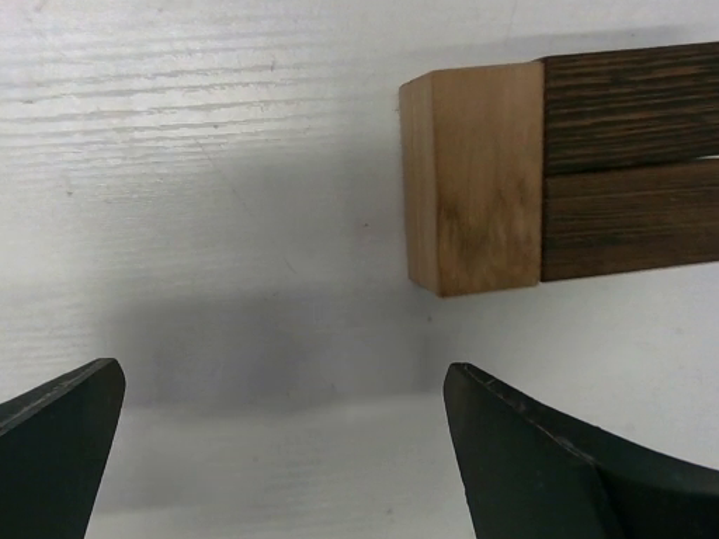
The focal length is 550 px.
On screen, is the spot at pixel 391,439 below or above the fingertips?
Below.
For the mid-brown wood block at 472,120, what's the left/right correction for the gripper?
1.9 inches right.
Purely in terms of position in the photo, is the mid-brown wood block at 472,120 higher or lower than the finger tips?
Higher.
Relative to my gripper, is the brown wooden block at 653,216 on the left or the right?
Right.
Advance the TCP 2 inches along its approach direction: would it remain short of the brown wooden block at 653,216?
No.
